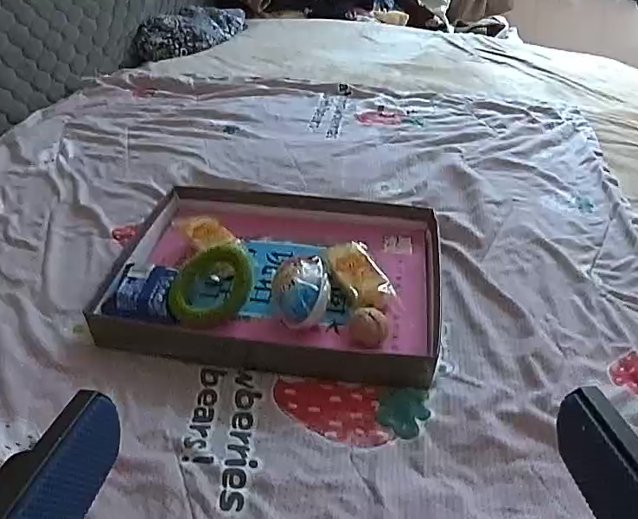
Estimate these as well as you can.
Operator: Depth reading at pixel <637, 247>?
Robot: Roughly 54.8 cm.
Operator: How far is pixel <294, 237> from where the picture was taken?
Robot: The camera is 56.9 cm from pixel <294, 237>.
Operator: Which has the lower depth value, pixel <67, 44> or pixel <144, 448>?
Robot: The nearer one is pixel <144, 448>.
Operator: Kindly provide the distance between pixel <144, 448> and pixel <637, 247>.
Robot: Around 55.8 cm, point to point.
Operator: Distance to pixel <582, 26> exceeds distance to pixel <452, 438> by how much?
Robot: That's about 203.7 cm.
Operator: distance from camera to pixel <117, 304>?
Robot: The depth is 45.5 cm.
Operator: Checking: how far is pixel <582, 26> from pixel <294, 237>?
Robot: Estimated: 262.2 cm.
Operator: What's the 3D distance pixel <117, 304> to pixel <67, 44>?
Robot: approx 84.9 cm
